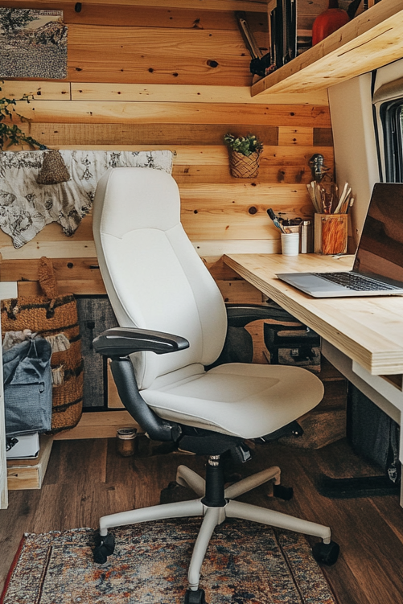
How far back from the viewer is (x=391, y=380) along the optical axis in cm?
154

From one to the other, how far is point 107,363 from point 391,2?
2.10m

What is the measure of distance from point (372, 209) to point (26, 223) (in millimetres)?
1607

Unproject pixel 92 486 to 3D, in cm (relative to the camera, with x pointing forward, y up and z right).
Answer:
(263, -74, -44)

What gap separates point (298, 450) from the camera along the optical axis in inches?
112

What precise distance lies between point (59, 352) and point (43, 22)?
1531 mm

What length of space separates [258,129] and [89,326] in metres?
1.28

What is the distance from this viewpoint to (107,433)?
10.3 feet

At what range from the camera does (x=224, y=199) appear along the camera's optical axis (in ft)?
10.1

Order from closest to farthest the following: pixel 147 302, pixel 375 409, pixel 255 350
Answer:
pixel 147 302 → pixel 375 409 → pixel 255 350

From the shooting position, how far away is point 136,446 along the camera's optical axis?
9.76 feet

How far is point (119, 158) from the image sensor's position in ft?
9.58

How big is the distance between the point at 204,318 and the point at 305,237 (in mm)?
928

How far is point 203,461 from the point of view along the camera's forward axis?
2.81 metres

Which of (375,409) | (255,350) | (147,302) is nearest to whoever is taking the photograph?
(147,302)

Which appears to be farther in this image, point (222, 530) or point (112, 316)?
point (112, 316)

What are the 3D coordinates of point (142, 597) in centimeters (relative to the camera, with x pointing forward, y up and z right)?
(193, -86, -17)

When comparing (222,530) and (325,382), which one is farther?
(325,382)

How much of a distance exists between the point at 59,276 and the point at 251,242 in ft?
3.11

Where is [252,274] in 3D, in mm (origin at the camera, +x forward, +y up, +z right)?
(2428, 111, 203)

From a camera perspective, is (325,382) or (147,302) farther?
(325,382)

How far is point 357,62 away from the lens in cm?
220

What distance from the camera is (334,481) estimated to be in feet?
8.11
